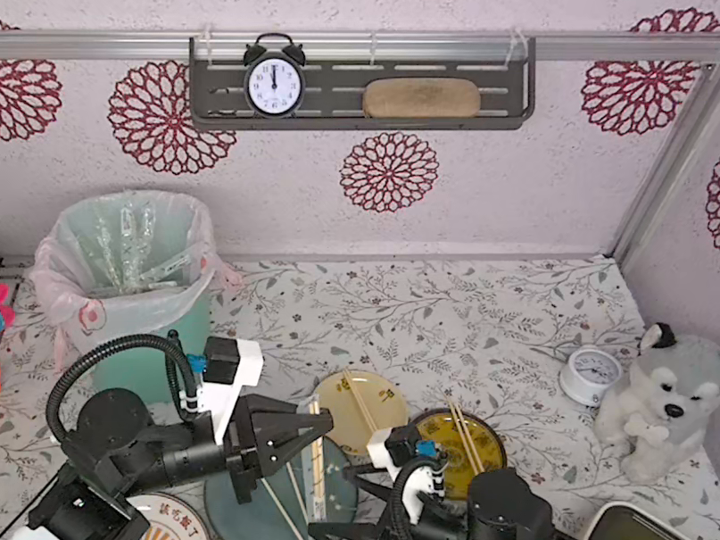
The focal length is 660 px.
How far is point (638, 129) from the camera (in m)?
1.083
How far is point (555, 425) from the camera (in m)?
1.020
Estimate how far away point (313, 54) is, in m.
0.940
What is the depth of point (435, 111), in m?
0.917
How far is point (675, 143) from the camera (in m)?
1.073
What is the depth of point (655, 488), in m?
0.947
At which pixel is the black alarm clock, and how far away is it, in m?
(274, 64), 0.907 m
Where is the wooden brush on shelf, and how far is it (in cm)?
(383, 98), 92.5 cm
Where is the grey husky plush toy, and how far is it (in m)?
(656, 417), 0.862 m
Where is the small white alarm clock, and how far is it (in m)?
(588, 375), 1.029 m
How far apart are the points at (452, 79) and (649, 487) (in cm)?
64.6
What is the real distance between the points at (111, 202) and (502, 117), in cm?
57.6
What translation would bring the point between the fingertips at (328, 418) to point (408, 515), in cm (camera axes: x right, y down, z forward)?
8.0, 9.9, 2.5
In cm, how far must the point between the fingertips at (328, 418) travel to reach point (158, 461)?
16.2
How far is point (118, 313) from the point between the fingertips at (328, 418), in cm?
33.7
